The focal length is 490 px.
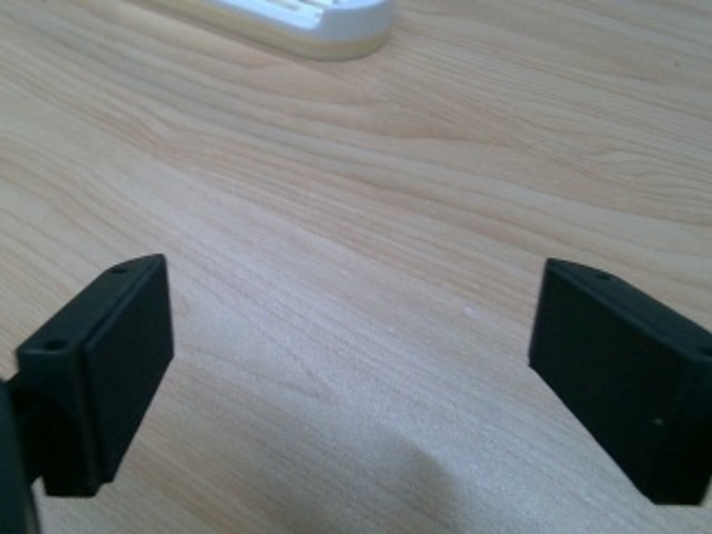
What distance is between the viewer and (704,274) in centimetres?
17.8

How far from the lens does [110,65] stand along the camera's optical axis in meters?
0.210

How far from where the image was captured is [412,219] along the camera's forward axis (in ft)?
0.576

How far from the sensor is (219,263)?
153mm

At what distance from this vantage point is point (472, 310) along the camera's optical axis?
0.511ft

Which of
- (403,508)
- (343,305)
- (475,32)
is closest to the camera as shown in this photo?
(403,508)

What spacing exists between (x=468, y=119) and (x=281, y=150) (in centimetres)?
8.5

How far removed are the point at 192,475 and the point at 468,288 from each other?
0.099m

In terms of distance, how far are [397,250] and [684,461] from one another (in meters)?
0.105

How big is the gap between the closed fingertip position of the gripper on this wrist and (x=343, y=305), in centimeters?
3.8

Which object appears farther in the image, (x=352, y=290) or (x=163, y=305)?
(x=352, y=290)

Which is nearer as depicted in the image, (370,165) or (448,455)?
(448,455)

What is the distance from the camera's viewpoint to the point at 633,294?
8.5cm

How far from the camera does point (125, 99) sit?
197 millimetres

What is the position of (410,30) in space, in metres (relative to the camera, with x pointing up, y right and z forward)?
(0.126, 0.028, 0.259)

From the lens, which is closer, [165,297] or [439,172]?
[165,297]

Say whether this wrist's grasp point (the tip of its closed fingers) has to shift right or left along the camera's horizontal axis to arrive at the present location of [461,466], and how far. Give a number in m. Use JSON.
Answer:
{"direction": "right", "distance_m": 0.029}

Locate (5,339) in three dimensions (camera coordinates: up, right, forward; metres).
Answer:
(-0.021, -0.100, 0.128)

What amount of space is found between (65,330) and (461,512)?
3.92 inches

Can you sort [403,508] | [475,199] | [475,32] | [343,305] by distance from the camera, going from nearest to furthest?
[403,508] → [343,305] → [475,199] → [475,32]

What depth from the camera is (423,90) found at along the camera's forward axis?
22.6 cm

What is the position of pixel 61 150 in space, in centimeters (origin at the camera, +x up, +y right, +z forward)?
(4.5, -11.3, 17.5)

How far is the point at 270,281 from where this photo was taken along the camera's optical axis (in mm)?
152

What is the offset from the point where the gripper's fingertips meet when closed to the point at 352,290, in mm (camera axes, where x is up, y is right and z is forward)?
(-1, 1, 41)

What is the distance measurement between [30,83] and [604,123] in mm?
254

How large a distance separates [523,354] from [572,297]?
0.208 ft

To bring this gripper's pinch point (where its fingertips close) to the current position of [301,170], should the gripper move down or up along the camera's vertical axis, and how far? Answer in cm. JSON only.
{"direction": "up", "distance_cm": 4.3}
